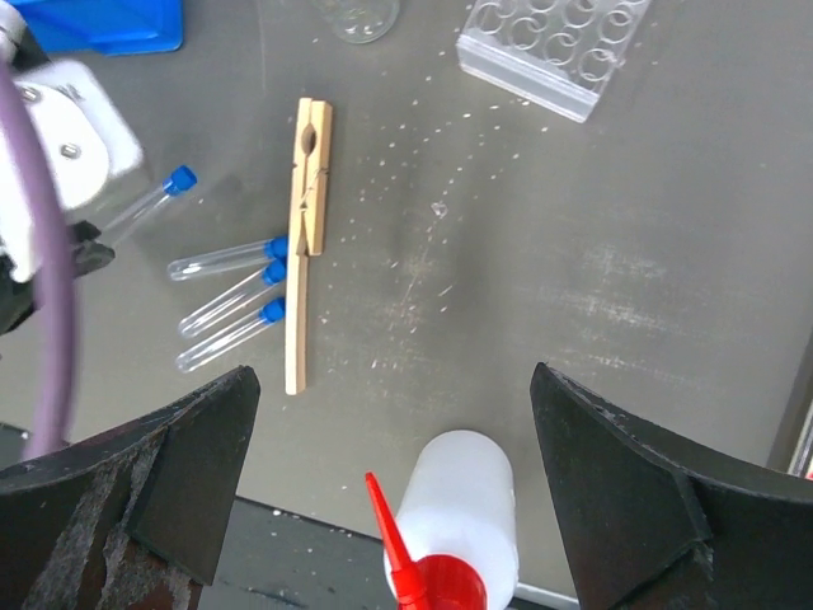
[request] If the red nozzle started tipping sideways toward the blue cap @ x=182, y=178, which side of the red nozzle, right or left as the camera sees it, would need a brace?
[reply] Left
[request] If the blue cap @ x=182, y=178 tows the white squeeze bottle @ x=450, y=543 behind it, which way is the pair heading in the image, left or right?
[reply] Left
[request] If a vertical line is drawn on the image halfway between the wooden clamp and the white squeeze bottle @ x=450, y=543, is the white squeeze bottle @ x=450, y=543 to its right or left?
[reply] Right
[request] With only the camera's flash lighting them and equally reflective surfaces, which should I tell someone will look brighter, the blue cap @ x=182, y=178 or the white squeeze bottle @ x=450, y=543?
[reply] The white squeeze bottle
[request] If they were exactly equal in size, which would fill less of the frame: the red nozzle or the blue cap @ x=182, y=178?
[reply] The blue cap
[request] Cutting a taut straight cable from the camera to each object, which object, the red nozzle or the wooden clamp, gets the shorter cable?
[reply] The red nozzle
